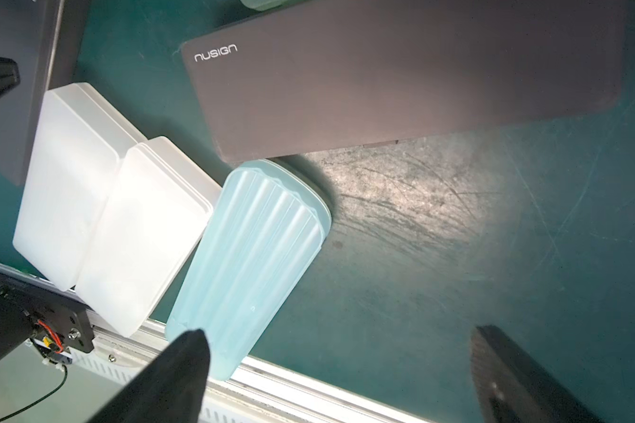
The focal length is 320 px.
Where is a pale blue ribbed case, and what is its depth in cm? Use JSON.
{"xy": [268, 227], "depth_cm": 21.0}
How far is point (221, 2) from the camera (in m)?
0.184
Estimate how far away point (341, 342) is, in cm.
25.6
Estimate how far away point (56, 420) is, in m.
0.532
